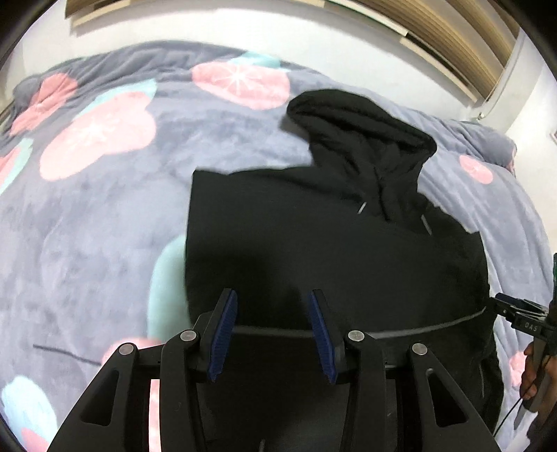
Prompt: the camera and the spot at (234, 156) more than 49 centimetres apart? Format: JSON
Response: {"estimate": false}

